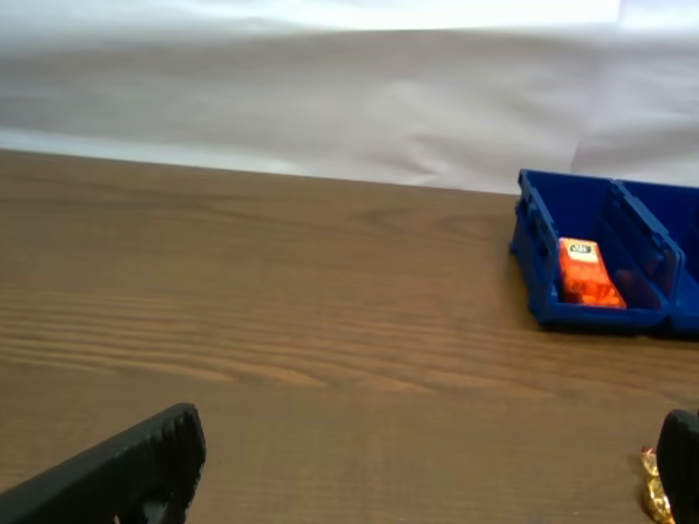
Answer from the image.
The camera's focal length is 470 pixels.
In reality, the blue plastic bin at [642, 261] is 15.9 cm wide.
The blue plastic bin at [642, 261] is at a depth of 40.1 cm.
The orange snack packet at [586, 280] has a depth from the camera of 39.2 cm.
